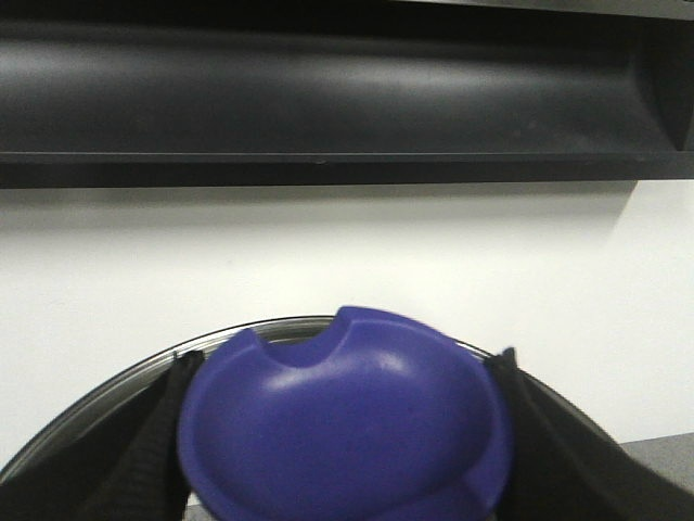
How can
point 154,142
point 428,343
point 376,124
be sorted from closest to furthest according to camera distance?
point 428,343 < point 154,142 < point 376,124

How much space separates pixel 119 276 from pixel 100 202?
0.06 m

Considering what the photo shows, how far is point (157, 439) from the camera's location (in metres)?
0.08

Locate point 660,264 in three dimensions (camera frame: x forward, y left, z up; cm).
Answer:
(52.6, -30.5, -2.5)

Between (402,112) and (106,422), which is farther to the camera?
(402,112)

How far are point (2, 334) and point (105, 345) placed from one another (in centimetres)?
7.1

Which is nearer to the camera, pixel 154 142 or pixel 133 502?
pixel 133 502

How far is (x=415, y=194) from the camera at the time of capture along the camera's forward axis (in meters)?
0.45

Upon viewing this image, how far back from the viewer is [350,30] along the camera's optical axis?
388 millimetres

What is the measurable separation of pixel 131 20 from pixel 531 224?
1.176 feet

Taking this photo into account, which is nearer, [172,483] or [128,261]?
[172,483]

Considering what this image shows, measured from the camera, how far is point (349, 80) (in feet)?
1.27

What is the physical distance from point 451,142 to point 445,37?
0.08 m

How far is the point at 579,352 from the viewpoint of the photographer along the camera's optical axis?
53.4cm

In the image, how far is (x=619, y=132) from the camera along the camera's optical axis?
430 millimetres

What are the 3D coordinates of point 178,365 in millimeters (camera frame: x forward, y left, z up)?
(100, 31, -23)

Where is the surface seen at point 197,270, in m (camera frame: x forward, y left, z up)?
(0.423, 0.118, -0.025)

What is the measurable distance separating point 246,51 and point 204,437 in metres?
0.33

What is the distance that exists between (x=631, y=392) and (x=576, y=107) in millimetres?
318

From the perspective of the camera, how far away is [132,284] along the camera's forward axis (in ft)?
1.36

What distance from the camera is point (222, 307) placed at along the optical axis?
436 mm

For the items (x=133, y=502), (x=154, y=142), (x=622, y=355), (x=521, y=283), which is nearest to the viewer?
(x=133, y=502)

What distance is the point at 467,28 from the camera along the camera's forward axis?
0.41 meters
